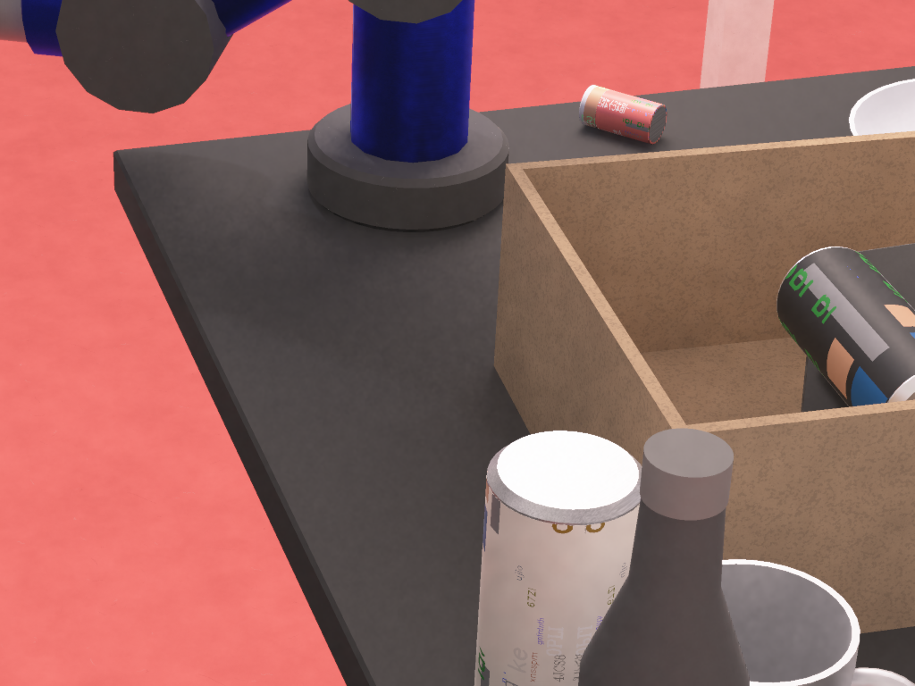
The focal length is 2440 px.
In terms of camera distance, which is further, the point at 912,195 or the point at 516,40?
the point at 516,40

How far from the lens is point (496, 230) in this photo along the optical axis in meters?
1.436

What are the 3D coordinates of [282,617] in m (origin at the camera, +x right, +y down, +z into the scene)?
(-0.170, 0.268, 2.379)

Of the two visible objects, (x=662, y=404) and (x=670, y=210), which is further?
(x=670, y=210)

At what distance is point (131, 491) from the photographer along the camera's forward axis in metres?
2.555

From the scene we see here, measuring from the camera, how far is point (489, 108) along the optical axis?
134.16 inches

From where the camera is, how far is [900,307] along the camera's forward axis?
1143 mm

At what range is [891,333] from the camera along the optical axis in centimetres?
112.0

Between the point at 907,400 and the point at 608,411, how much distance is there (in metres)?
0.138

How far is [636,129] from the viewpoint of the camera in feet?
5.036

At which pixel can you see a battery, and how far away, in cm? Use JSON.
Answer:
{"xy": [623, 114], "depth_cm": 153.7}

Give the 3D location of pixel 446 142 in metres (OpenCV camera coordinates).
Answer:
(-0.007, -0.118, 1.432)

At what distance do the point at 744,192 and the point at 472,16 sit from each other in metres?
0.223

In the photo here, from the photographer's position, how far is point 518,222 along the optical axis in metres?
1.229

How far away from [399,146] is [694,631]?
64.5 cm

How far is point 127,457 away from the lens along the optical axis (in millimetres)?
2610

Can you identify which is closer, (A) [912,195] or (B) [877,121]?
(A) [912,195]

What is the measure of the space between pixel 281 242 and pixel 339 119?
10.5 centimetres
